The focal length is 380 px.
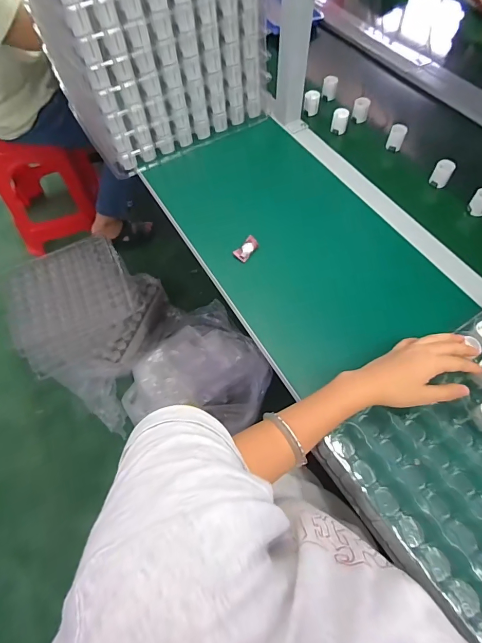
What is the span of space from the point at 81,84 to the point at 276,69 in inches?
13.47

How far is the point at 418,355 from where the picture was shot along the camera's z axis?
16.49 inches

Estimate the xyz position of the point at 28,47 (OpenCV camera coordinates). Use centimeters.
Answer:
(-51.1, -65.8, 90.3)

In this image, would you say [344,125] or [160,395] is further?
[160,395]

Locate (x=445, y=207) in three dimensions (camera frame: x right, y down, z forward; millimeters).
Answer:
(373, -208, 682)

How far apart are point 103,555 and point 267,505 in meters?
0.098

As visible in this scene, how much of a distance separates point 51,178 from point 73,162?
51.5 centimetres

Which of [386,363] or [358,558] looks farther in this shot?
[386,363]

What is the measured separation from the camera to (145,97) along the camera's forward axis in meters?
0.633

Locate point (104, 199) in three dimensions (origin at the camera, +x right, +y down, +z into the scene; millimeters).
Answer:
(-519, -462, 1427)

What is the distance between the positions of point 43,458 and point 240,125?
113.0 centimetres

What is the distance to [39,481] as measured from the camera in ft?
3.850

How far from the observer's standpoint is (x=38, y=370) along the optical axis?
3.646 feet

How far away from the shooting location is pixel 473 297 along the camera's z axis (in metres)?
0.537

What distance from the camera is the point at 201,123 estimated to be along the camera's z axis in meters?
0.719

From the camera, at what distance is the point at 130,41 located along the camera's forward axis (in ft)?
1.858

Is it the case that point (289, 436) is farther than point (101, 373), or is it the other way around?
point (101, 373)

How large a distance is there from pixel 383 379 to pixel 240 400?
0.752m

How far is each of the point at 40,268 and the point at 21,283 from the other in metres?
0.069

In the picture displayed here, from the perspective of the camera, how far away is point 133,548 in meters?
0.176

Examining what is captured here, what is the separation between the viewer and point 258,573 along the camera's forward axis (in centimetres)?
18.3

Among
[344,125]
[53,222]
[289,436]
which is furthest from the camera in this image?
[53,222]

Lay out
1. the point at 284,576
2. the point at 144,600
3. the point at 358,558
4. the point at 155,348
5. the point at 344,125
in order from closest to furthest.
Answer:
the point at 144,600 → the point at 284,576 → the point at 358,558 → the point at 344,125 → the point at 155,348
